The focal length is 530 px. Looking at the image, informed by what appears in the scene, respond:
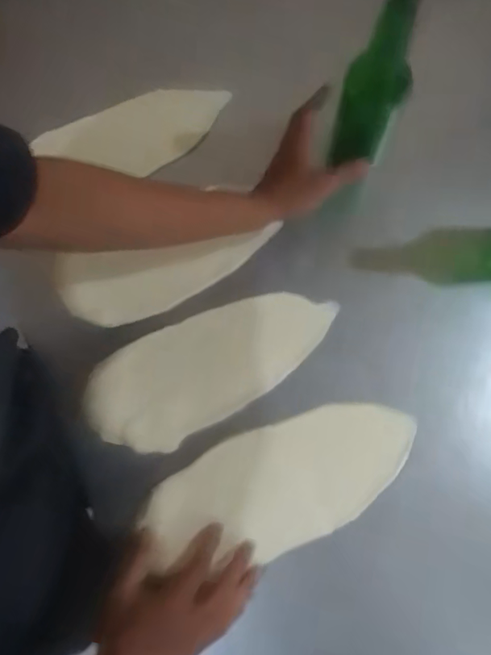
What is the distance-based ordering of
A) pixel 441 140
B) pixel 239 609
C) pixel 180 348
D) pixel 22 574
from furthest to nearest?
pixel 441 140, pixel 180 348, pixel 239 609, pixel 22 574

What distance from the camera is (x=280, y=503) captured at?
0.609m

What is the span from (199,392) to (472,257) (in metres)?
0.379

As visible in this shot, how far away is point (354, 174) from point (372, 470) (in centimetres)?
32.9

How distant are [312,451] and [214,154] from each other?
1.878 ft

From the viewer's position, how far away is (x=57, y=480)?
0.581 meters

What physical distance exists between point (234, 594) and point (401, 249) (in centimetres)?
44.9

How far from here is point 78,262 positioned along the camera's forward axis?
0.661 meters

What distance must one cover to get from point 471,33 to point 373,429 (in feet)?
1.861

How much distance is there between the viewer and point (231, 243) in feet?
2.242

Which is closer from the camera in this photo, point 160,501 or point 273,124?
point 160,501

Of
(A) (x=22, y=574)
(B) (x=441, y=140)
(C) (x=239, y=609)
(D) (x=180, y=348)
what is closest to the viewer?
(A) (x=22, y=574)

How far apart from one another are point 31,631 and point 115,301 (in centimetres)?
34.8

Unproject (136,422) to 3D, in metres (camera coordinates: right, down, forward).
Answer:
(-0.125, 0.108, 0.625)

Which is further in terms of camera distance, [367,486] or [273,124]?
[273,124]

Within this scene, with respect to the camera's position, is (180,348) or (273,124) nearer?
(180,348)

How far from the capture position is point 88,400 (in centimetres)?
61.6

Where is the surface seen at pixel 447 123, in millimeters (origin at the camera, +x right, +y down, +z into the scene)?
(320, -325, 826)

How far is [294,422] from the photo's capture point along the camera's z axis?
62.6 cm

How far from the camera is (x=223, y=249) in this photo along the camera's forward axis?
680 mm

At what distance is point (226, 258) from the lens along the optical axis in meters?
0.678

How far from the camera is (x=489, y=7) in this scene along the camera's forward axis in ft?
2.313

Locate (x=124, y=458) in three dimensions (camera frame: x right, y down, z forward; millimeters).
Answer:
(-138, 149, 625)
